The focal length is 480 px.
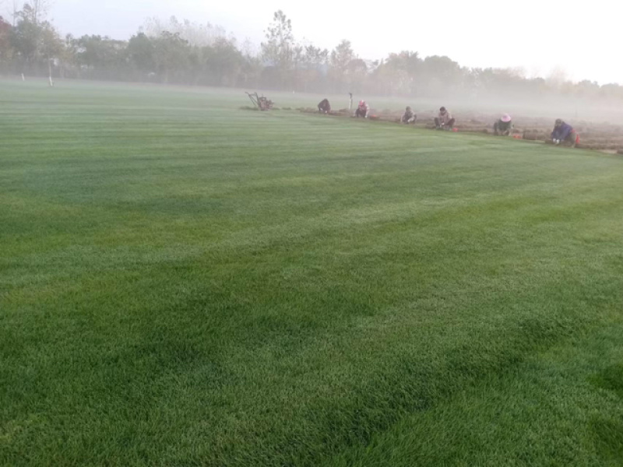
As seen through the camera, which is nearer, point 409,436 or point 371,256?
point 409,436

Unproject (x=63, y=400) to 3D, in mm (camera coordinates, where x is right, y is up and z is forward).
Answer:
(-1030, -693, 1988)

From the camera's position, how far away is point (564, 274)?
12.2 feet

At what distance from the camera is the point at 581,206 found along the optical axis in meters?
6.00

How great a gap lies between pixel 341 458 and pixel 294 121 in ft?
51.2

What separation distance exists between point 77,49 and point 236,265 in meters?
55.9

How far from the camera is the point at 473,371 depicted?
7.80ft

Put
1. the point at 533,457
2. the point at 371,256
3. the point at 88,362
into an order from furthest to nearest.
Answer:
the point at 371,256
the point at 88,362
the point at 533,457

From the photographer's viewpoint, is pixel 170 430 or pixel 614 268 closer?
pixel 170 430

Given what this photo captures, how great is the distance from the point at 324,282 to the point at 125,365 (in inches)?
58.1

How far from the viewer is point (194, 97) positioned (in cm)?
3059

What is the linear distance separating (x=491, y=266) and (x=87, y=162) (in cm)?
586

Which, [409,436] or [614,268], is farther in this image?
[614,268]

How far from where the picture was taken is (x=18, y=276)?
3.12 m

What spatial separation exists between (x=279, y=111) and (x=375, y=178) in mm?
15144

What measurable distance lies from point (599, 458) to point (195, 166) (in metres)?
6.44

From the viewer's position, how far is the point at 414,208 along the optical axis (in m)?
5.45

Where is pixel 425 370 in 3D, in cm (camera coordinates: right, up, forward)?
(56, -67, 234)

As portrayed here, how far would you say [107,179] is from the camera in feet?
19.7

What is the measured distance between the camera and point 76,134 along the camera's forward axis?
980 cm

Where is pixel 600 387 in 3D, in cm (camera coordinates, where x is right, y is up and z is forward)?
(139, -74, 230)

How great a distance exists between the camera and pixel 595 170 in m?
9.20

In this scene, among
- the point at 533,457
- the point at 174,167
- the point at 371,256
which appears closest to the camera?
the point at 533,457
